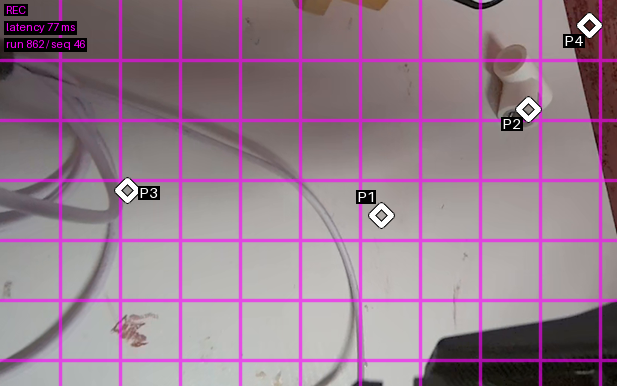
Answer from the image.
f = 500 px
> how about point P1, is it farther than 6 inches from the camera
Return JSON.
{"result": true}
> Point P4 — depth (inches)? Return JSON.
{"result_in": 24.5}
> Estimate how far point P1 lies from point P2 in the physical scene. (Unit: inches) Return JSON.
{"result_in": 7.4}
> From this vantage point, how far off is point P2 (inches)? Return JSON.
{"result_in": 16.7}
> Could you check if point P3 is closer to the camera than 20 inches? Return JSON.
{"result": true}
